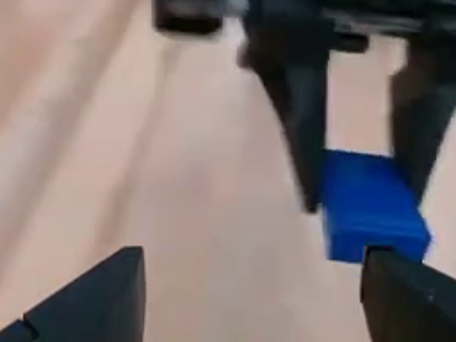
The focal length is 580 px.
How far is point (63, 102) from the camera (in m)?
0.397
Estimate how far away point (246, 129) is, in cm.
42.2
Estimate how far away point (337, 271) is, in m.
0.337
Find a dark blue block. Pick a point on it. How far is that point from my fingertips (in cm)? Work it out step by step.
Where the fingertips would meet: pixel (251, 270), depth ≈ 10.9 cm
Dark blue block: pixel (369, 203), depth ≈ 21.6 cm
Ahead = object depth - fingertip depth = 21.6 - 10.9 = 10.7 cm
Right of the fingertips ≈ 5.5 cm
Down from the fingertips ≈ -0.7 cm
Straight-line distance = √(ahead² + right² + down²) = √(10.7² + 5.5² + (-0.7)²) = 12.1 cm
